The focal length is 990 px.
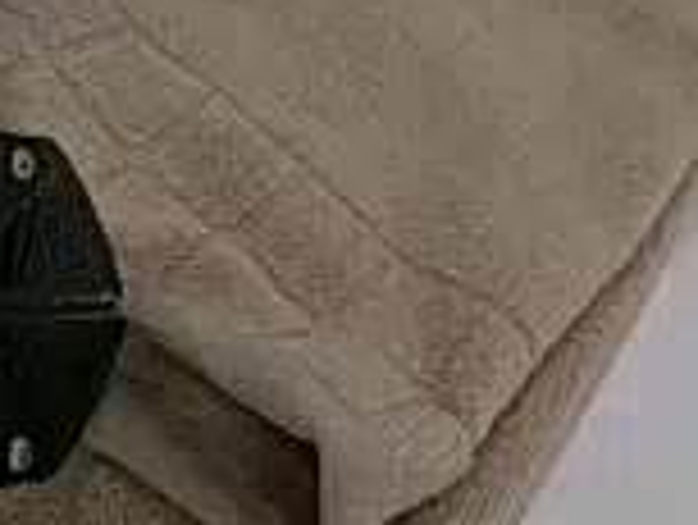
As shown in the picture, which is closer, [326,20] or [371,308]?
[371,308]

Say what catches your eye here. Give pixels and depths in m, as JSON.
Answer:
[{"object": "towel", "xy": [431, 79], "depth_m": 0.285}]

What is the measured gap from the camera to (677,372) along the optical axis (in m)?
0.270

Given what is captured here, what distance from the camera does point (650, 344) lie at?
0.893ft

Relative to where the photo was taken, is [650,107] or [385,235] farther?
[650,107]

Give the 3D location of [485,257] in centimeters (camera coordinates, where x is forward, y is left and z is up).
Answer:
(25.1, -3.5, 0.1)

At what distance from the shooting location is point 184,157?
242 mm

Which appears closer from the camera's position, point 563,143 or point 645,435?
point 645,435

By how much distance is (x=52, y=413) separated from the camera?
0.565 ft

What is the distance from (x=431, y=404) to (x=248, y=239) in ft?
0.187

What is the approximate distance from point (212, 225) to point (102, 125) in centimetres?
3.5

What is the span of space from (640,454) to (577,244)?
5.9 centimetres

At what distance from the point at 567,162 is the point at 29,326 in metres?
0.167

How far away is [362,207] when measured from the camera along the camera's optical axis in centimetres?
24.9

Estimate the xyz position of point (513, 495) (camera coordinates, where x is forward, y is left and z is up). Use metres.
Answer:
(0.224, -0.038, -0.054)

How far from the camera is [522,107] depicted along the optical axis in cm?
29.2

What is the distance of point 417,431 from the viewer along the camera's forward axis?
0.211 m

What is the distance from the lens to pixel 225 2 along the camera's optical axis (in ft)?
0.919
